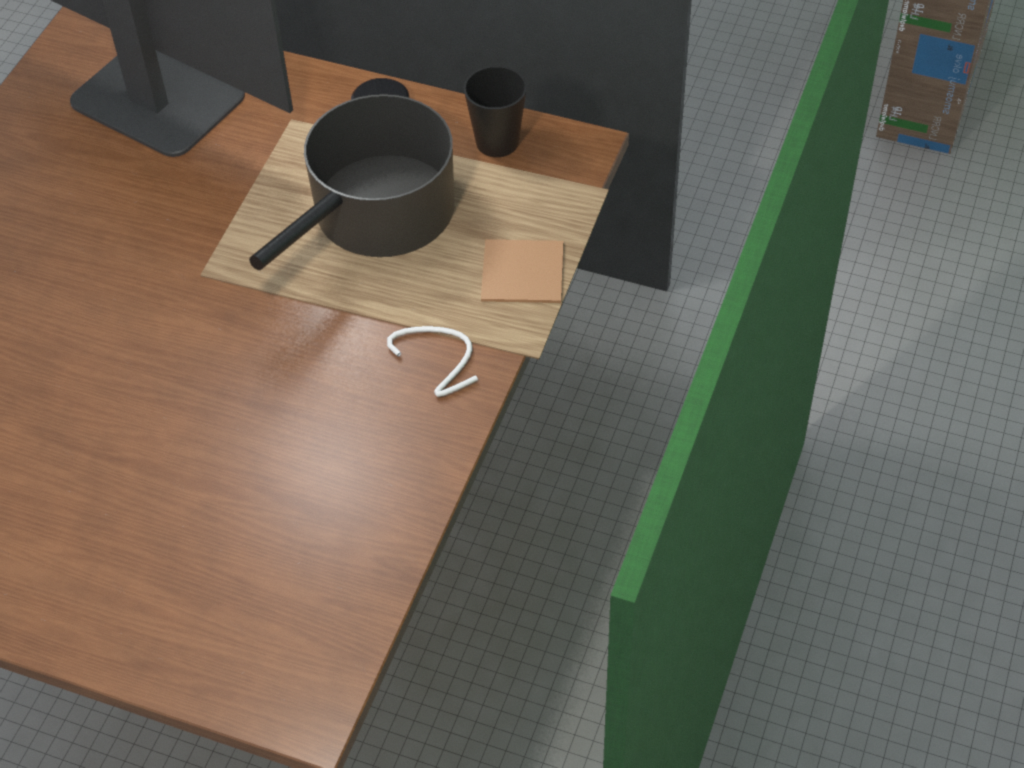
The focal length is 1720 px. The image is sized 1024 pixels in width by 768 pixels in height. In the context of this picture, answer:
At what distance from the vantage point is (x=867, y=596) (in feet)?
8.913

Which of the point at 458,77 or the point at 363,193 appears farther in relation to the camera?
the point at 458,77

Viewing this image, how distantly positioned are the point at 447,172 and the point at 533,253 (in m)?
0.160

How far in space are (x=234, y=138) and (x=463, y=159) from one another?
0.337m

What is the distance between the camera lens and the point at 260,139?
2479 mm

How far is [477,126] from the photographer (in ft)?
7.877

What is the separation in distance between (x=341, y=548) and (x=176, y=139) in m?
0.744

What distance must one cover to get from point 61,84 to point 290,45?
1.699ft

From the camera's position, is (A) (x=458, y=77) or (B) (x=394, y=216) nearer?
(B) (x=394, y=216)

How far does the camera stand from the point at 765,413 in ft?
6.634

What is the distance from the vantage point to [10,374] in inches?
87.57

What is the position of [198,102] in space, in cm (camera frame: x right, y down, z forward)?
(-46.0, -41.3, 251.5)

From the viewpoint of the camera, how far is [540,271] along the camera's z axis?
230.0 centimetres

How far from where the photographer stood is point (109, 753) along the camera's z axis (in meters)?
2.582

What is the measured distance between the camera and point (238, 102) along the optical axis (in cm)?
251.8

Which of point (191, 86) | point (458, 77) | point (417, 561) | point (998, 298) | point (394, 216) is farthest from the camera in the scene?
point (998, 298)

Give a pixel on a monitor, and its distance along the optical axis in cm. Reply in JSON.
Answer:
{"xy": [175, 90], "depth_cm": 253.1}

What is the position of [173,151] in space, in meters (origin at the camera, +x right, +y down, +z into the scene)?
(-0.484, -0.333, 2.454)
